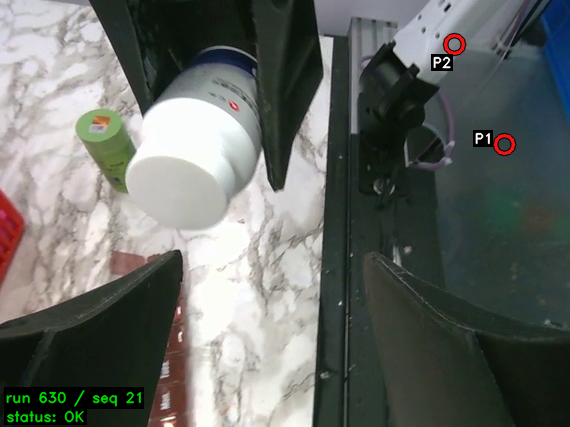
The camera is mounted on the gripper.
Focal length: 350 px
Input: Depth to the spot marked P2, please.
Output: 37.7 centimeters.
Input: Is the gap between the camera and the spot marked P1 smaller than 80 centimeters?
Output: Yes.
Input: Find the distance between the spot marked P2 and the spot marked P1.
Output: 26.2 centimeters.
